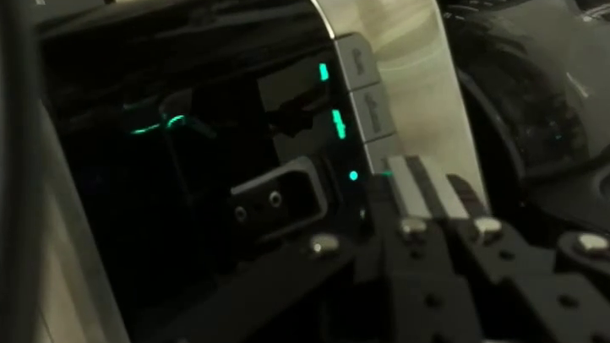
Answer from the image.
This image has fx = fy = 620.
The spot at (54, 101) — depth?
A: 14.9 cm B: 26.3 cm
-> A: 14.9 cm
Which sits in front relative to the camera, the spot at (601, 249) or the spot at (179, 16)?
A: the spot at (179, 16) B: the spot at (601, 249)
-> B: the spot at (601, 249)
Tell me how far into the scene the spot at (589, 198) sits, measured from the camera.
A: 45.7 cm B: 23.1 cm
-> B: 23.1 cm
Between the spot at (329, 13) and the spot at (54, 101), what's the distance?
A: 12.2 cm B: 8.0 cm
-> B: 8.0 cm
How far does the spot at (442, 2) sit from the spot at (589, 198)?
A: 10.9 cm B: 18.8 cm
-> A: 10.9 cm
